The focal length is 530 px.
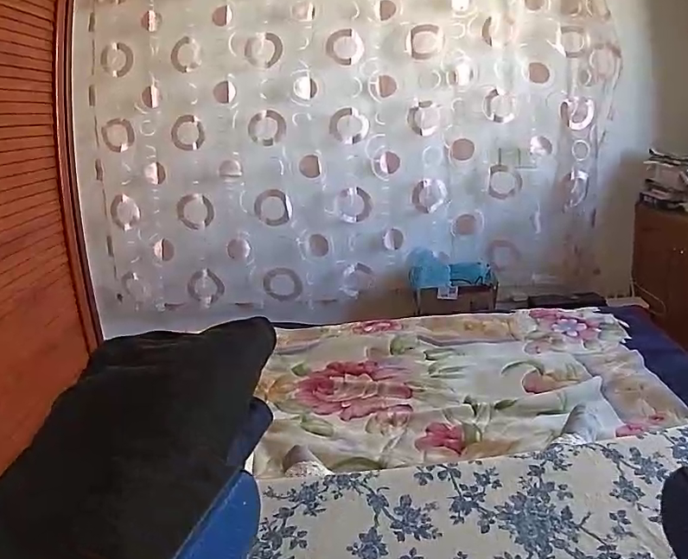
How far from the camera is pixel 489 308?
5.944 ft

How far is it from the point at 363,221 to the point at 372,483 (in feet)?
5.326

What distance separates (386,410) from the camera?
3.352 feet

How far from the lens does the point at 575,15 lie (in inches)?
69.98

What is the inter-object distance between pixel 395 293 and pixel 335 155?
0.572 meters

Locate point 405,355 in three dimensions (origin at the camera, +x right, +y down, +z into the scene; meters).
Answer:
(0.145, 0.180, 1.257)

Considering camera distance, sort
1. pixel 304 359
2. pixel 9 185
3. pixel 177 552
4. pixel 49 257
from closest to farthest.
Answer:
pixel 177 552, pixel 9 185, pixel 49 257, pixel 304 359

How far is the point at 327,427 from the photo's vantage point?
0.959 m

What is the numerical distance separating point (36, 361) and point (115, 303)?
3.823ft

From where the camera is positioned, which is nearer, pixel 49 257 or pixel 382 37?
pixel 49 257

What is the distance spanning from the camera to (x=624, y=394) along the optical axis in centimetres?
97.7

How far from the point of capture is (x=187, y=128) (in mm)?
1884

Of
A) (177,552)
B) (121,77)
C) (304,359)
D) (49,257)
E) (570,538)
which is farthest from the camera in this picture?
(121,77)

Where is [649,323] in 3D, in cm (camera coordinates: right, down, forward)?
(85.0, 11.3, 132.5)

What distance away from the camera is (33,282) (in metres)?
0.939

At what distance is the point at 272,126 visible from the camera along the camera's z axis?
189.8 cm

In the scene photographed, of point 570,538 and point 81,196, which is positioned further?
point 81,196

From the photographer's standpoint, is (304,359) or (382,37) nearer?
(304,359)

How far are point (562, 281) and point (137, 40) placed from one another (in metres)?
1.928

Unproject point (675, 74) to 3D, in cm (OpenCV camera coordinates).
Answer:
(133.5, -91.6, 183.2)

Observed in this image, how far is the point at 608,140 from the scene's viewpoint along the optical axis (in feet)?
6.248

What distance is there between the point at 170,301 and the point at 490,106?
1422mm

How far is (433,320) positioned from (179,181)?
1.114 metres
